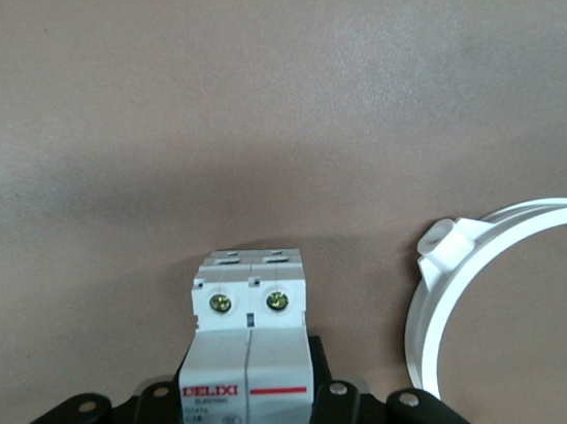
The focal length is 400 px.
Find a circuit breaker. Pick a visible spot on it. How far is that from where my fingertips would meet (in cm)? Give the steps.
Where the fingertips would meet: at (257, 356), depth ≈ 16.4 cm
Circuit breaker: at (245, 380), depth ≈ 10.7 cm
Forward = object depth - fingertip depth = 10.7 - 16.4 = -5.7 cm
Right of the fingertips ≈ 0.1 cm
Down from the fingertips ≈ -1.4 cm
Total distance = √(forward² + right² + down²) = √((-5.7)² + 0.1² + (-1.4)²) = 5.9 cm
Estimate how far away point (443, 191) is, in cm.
16.1
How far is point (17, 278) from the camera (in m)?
0.16
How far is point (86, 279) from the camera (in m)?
0.16
